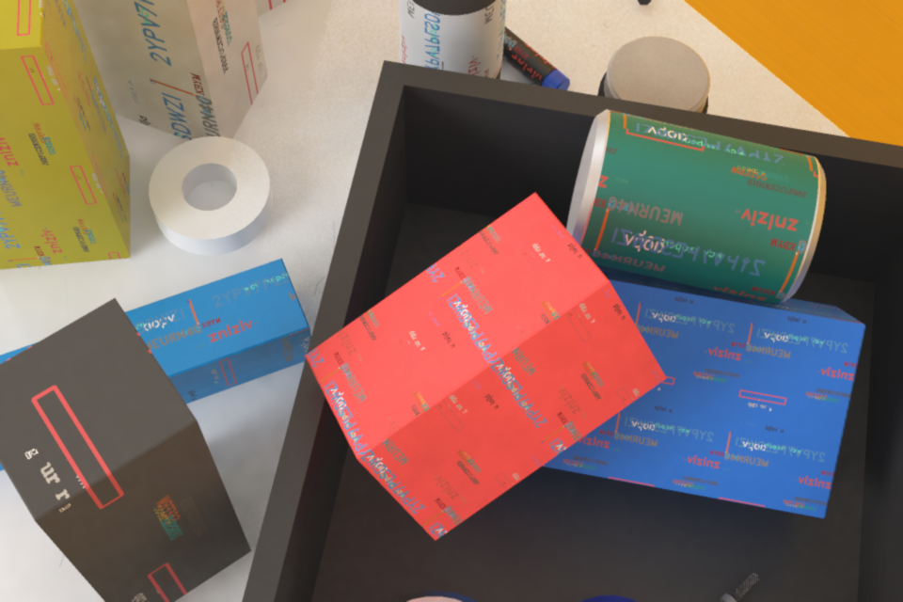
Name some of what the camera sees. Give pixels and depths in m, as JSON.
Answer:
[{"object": "bolt", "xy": [740, 590], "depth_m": 0.683}]

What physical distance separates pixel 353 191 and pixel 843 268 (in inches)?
11.52

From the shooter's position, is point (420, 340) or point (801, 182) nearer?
point (420, 340)

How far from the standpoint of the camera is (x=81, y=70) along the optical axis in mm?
679

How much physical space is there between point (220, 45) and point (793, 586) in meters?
0.421

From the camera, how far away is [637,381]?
58.7cm

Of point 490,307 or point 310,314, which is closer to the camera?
point 490,307

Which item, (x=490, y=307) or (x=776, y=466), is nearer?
(x=490, y=307)

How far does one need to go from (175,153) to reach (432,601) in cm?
30.7

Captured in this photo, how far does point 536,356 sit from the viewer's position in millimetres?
553

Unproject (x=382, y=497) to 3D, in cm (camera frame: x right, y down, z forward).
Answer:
(-3.6, 10.3, 70.9)

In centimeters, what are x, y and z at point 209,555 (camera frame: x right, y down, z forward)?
(-11.9, 12.5, 66.2)

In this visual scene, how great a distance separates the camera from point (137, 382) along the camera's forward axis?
1.766ft

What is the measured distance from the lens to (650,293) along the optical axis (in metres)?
0.642

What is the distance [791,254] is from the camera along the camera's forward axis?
61.9 centimetres

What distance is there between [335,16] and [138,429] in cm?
40.1

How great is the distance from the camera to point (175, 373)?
0.698 m

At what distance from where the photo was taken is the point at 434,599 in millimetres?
650
